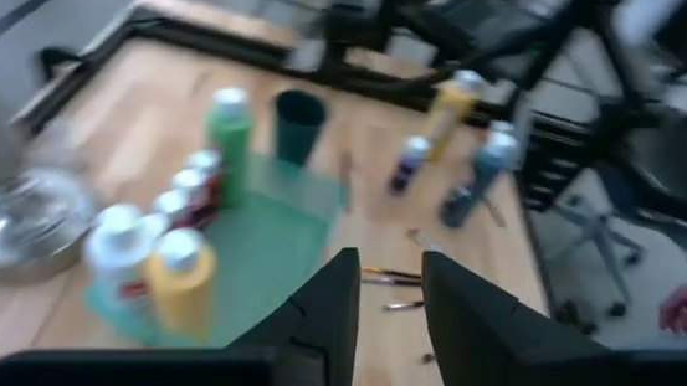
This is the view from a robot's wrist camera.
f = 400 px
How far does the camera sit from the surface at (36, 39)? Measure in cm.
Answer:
189.1 cm.
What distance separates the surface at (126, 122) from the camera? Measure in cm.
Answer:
58.9 cm.
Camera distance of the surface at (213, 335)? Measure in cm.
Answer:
42.6 cm.
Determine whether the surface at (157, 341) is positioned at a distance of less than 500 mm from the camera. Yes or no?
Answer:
Yes.
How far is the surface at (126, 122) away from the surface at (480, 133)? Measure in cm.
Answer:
62.7 cm.
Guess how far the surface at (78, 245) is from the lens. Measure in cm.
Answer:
43.4 cm.
